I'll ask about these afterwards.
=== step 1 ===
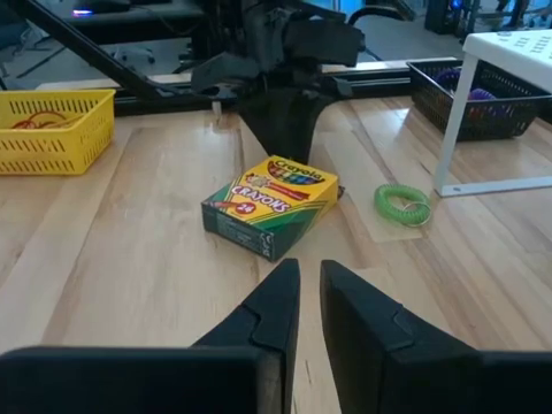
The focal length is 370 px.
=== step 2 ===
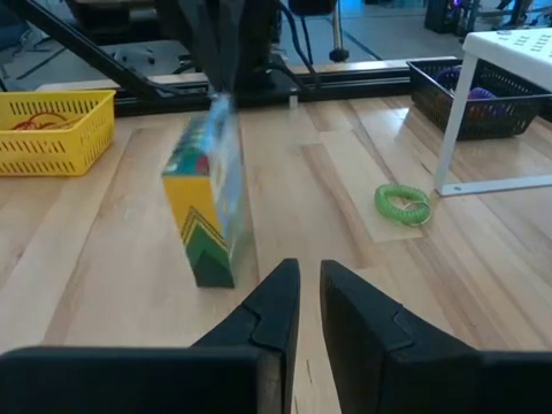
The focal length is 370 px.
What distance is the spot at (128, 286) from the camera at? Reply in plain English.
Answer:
From where the picture was taken, the spot at (128, 286) is about 264 millimetres away.
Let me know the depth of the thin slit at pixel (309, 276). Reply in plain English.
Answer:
Judging by eye, the thin slit at pixel (309, 276) is 266 millimetres from the camera.
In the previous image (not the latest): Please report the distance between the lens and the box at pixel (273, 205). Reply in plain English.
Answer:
In camera coordinates, the box at pixel (273, 205) has a depth of 290 millimetres.
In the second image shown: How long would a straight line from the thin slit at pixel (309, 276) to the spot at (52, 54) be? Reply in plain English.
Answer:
The straight-line distance between the thin slit at pixel (309, 276) and the spot at (52, 54) is 4094 millimetres.
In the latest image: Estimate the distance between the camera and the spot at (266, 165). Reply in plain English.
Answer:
Judging by eye, the spot at (266, 165) is 398 millimetres from the camera.
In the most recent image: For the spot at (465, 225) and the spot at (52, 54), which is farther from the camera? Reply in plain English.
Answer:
Between the spot at (465, 225) and the spot at (52, 54), the object deeper in the scene is the spot at (52, 54).
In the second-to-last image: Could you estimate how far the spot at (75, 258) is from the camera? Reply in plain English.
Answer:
In camera coordinates, the spot at (75, 258) has a depth of 289 millimetres.
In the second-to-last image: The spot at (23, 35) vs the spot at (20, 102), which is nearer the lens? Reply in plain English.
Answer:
Weighing the spot at (23, 35) against the spot at (20, 102) for camera distance, the nearer is the spot at (20, 102).
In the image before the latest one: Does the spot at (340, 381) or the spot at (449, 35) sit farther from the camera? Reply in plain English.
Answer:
Of the spot at (340, 381) and the spot at (449, 35), the camera is farther from the spot at (449, 35).
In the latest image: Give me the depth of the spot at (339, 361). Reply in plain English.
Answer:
The camera sees the spot at (339, 361) at a depth of 85 millimetres.
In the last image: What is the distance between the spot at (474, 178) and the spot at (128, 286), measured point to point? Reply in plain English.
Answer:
Between the spot at (474, 178) and the spot at (128, 286), the distance is 326 millimetres.
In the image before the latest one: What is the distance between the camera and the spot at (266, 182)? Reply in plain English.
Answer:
The estimated depth of the spot at (266, 182) from the camera is 315 millimetres.
